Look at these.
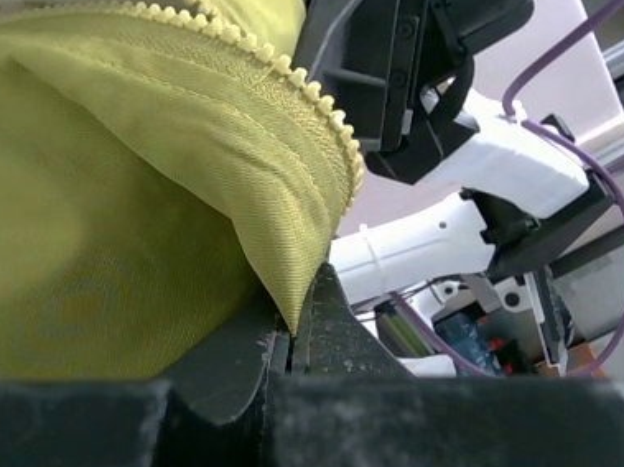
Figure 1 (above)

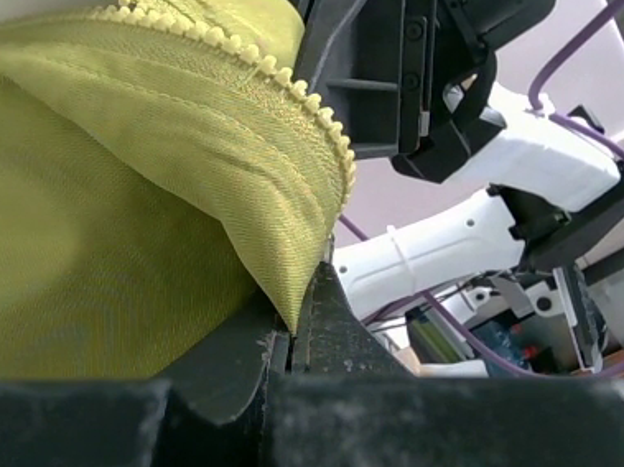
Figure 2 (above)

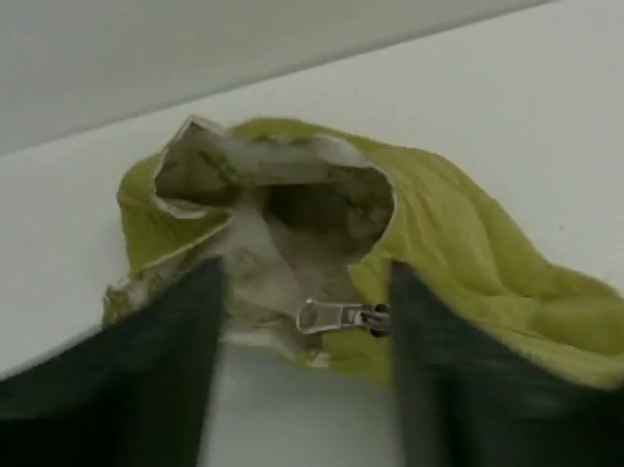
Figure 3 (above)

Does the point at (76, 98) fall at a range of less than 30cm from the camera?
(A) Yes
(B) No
B
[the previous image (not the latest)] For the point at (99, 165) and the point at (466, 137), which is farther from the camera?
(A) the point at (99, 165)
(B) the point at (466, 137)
B
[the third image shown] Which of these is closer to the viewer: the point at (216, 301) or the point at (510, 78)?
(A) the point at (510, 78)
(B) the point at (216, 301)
B
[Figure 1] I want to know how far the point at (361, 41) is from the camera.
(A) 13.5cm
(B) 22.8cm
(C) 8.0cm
B
